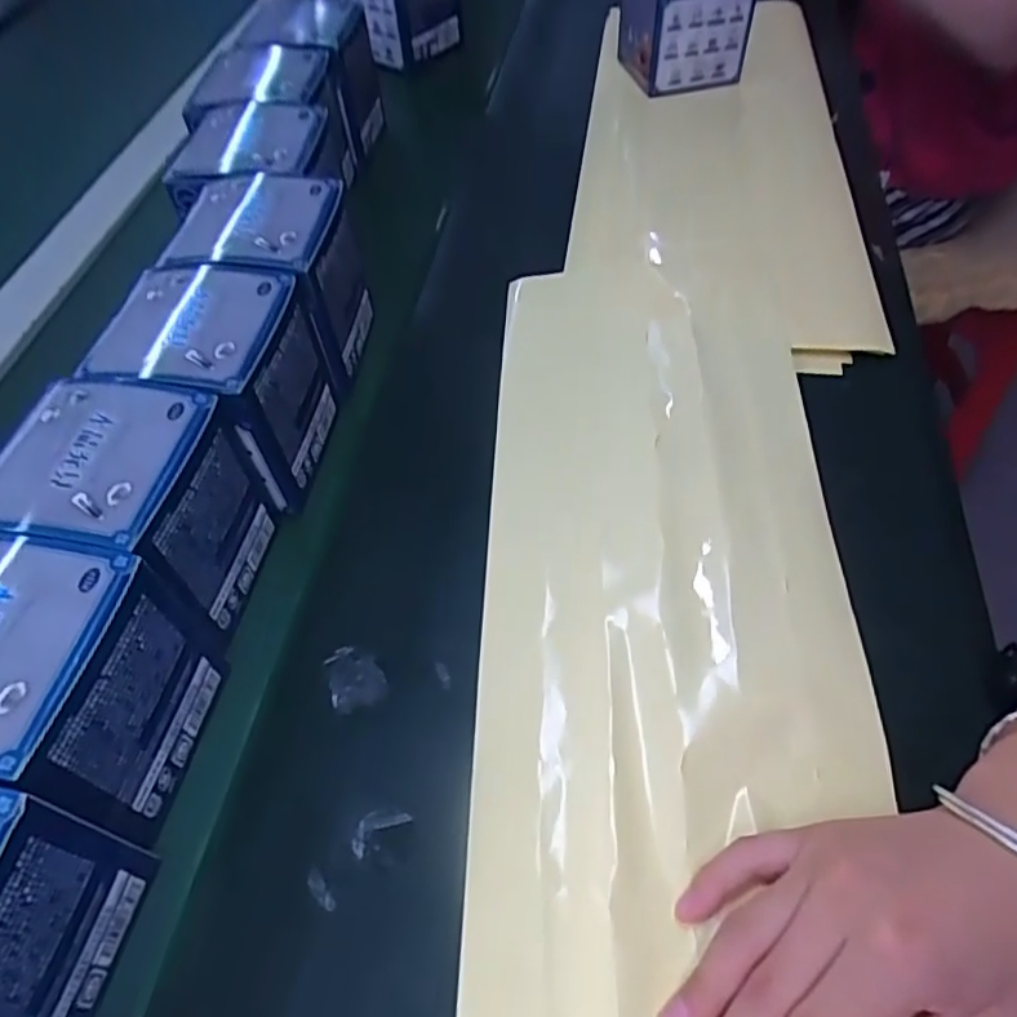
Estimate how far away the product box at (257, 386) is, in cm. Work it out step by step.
Edge pixels: (129, 294), (330, 431)
Actual span ~ 12.1 cm
Span in pixels = sqrt((330 - 129)**2 + (431 - 294)**2) = 243 px
Focal length ~ 730 px
Depth = focal length * actual span / span in pixels = 730 * 12.1 / 243 = 36.3 cm
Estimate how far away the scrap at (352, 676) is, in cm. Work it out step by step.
Edge pixels: (343, 646), (363, 708)
Actual span ~ 2.9 cm
Span in pixels = sqrt((363 - 343)**2 + (708 - 646)**2) = 65 px
Depth = focal length * actual span / span in pixels = 730 * 2.9 / 65 = 32.6 cm
